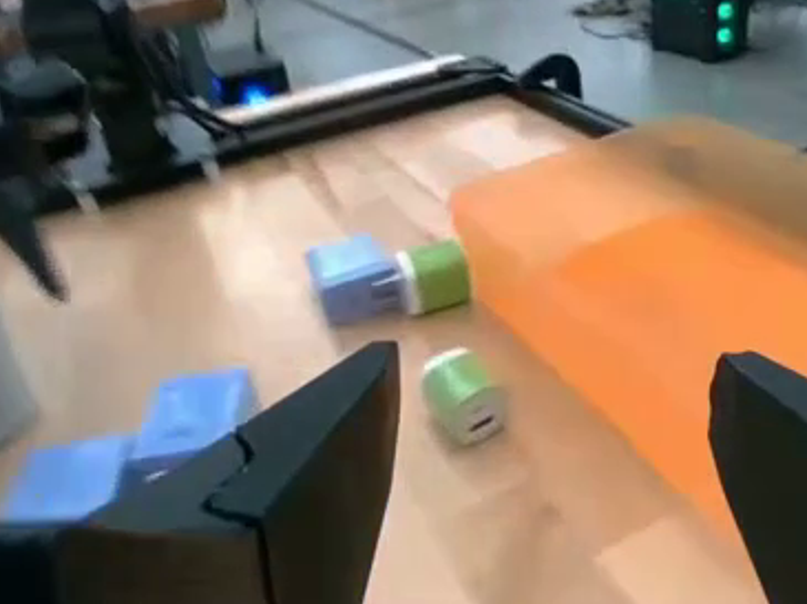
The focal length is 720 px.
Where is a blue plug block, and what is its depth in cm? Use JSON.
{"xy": [354, 277], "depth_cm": 42.2}
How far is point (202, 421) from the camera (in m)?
0.33
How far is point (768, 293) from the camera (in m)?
0.41
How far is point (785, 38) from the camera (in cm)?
370.8
